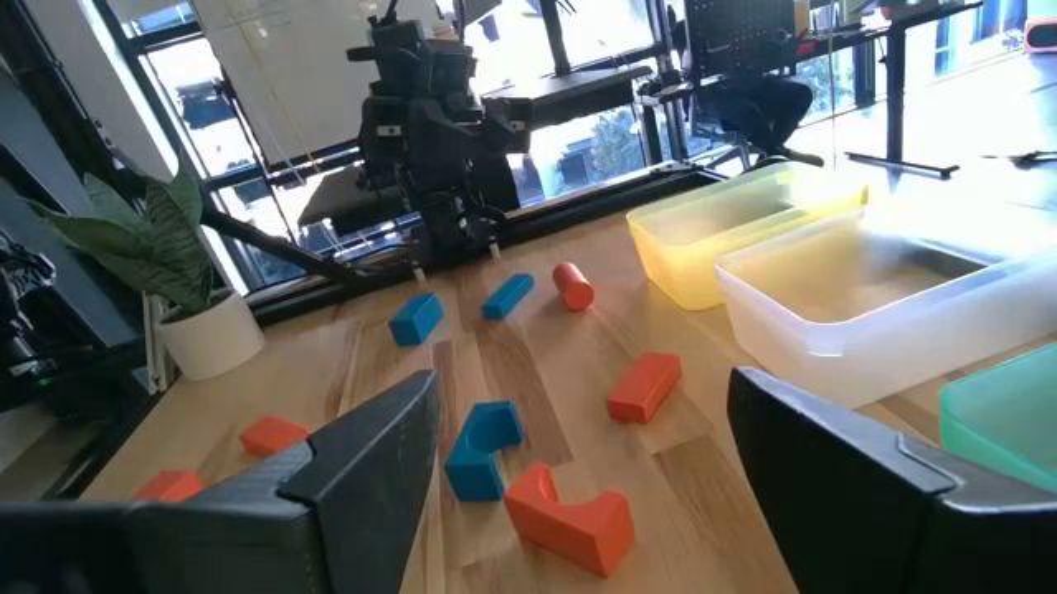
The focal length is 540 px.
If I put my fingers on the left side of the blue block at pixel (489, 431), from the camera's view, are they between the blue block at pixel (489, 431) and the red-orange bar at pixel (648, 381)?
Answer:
no
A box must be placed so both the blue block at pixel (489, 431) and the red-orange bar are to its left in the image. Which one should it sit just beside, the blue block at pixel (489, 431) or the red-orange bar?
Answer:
the red-orange bar
